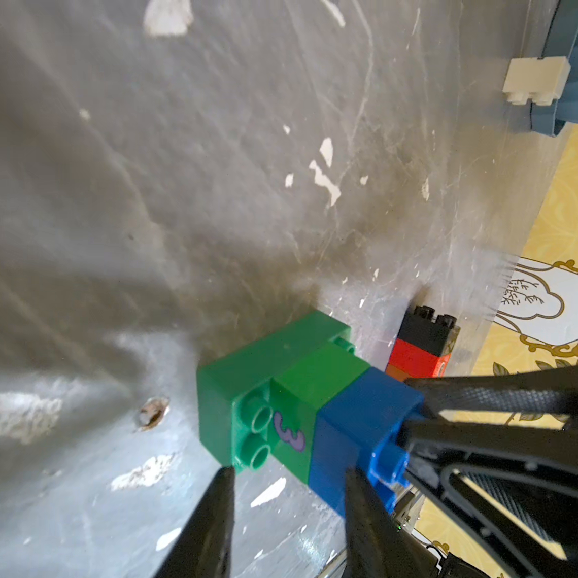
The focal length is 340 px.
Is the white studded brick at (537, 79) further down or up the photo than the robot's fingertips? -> In the photo, the white studded brick at (537, 79) appears further up.
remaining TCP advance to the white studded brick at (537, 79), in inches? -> Looking down the gripper's axis, the fingertips are behind the white studded brick at (537, 79) by 8.0 in.
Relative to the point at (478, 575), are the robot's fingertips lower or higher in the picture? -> In the picture, the robot's fingertips appear higher than the point at (478, 575).
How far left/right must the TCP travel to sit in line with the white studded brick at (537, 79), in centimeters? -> The lateral offset of the white studded brick at (537, 79) from the gripper fingertips is 17.1 cm right.
